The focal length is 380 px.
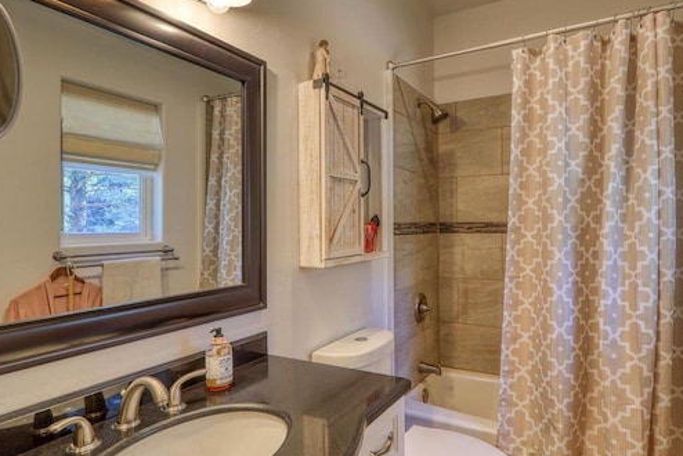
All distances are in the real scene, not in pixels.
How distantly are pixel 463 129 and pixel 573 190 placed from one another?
40.7 inches

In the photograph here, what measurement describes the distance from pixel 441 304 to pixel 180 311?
1.93 meters

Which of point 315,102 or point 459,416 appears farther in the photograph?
point 459,416

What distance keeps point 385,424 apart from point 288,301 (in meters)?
0.57

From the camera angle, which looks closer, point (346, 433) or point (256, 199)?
point (346, 433)

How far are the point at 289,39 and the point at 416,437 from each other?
1.70 metres

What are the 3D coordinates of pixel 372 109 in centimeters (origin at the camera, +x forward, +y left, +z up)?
(172, -15, 53)

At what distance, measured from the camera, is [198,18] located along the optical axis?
45.4 inches

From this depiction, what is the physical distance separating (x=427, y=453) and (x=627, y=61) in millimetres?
1880

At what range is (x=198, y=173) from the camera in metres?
1.16

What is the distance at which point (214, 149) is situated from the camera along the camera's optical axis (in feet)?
3.93

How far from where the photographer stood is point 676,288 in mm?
1496

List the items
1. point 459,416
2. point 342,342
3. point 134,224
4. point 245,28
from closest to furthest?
point 134,224
point 245,28
point 342,342
point 459,416

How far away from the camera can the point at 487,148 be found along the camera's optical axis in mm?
2433

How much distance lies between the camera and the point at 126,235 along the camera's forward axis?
100cm

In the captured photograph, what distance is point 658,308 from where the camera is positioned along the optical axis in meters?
1.45

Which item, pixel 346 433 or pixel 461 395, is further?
pixel 461 395

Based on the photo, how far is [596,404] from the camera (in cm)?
158

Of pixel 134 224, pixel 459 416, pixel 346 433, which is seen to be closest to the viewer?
pixel 346 433

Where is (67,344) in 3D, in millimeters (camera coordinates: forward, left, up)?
(865, 567, -246)

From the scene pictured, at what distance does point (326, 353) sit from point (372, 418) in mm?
577

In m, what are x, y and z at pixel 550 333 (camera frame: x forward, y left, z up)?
(1.65, -0.96, -0.48)

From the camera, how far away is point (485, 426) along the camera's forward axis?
181 centimetres
